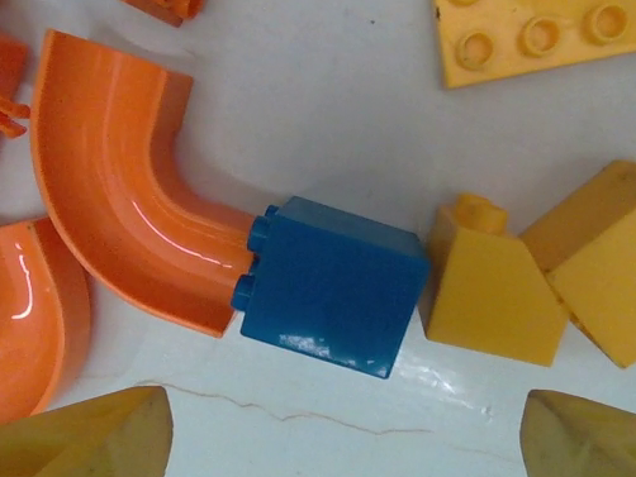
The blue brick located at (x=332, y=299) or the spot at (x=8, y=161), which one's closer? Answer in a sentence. Of the spot at (x=8, y=161) and the blue brick located at (x=332, y=299), the shallower in depth is the blue brick located at (x=332, y=299).
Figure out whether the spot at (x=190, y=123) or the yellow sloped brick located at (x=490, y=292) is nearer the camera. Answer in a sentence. Of the yellow sloped brick located at (x=490, y=292) and the spot at (x=190, y=123), the one in front from the camera's view is the yellow sloped brick located at (x=490, y=292).
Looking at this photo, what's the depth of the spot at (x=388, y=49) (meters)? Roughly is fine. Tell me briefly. The spot at (x=388, y=49) is at a depth of 0.13 m.
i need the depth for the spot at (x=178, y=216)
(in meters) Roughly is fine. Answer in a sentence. The distance between the lens and the spot at (x=178, y=216) is 0.13 m.
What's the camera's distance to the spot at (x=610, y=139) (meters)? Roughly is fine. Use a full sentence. The distance from the camera to the spot at (x=610, y=139) comes out to 0.13 m.
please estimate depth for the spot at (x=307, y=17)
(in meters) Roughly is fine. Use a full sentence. The distance from the camera to the spot at (x=307, y=17) comes out to 0.13 m.
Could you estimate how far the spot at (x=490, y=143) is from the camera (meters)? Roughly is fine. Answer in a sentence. The range from the camera to the spot at (x=490, y=143) is 0.14 m.
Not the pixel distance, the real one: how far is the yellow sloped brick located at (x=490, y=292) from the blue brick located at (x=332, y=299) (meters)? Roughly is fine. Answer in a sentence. The 3D distance between the yellow sloped brick located at (x=490, y=292) and the blue brick located at (x=332, y=299) comes to 0.04 m.
